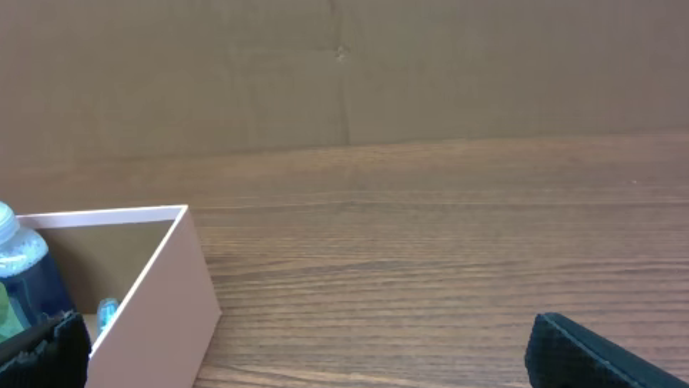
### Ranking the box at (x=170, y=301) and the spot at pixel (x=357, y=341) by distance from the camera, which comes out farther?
spot at pixel (x=357, y=341)

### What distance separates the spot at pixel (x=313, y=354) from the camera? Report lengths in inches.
13.0

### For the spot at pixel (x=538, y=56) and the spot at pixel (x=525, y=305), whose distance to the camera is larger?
spot at pixel (x=538, y=56)

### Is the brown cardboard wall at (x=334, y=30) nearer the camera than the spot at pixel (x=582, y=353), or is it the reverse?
spot at pixel (x=582, y=353)

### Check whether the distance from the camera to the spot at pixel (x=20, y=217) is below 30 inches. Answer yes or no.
yes

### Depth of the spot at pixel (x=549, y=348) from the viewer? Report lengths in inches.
3.6

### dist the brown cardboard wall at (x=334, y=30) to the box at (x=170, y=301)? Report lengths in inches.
15.7

